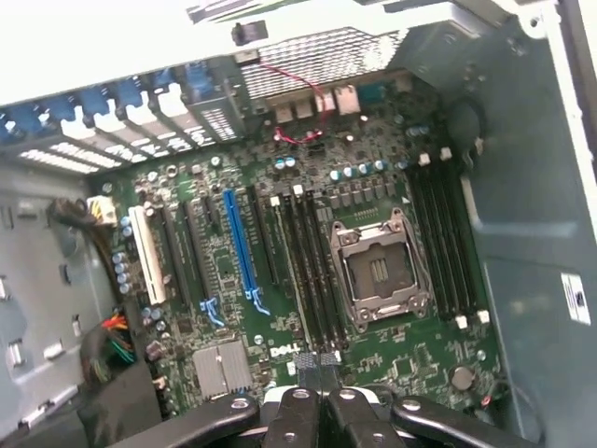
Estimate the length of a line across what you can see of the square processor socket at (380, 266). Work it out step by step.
Physical size ≈ 8.4 cm
Edge pixels: (370, 225), (392, 315)
Apparent size = √((392 − 370)² + (315 − 225)²) = 93 px
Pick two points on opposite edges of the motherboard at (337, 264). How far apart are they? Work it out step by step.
Physical size ≈ 31.1 cm
Edge pixels: (138, 317), (469, 230)
Apparent size = √((469 − 138)² + (317 − 230)²) = 342 px
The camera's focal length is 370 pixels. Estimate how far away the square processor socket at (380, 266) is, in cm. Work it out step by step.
Depth = focal length × physical size ÷ apparent size = 370 × 8.4 ÷ 93 = 33.4 cm
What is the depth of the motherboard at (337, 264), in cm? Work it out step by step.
Depth = focal length × physical size ÷ apparent size = 370 × 31.1 ÷ 342 = 33.6 cm
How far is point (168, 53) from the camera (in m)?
0.18
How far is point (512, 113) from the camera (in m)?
0.25
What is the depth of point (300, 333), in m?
0.33
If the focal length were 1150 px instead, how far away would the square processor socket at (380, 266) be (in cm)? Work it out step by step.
Depth = focal length × physical size ÷ apparent size = 1150 × 8.4 ÷ 93 = 103.9 cm
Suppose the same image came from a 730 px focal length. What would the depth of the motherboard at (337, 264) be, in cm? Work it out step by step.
Depth = focal length × physical size ÷ apparent size = 730 × 31.1 ÷ 342 = 66.4 cm
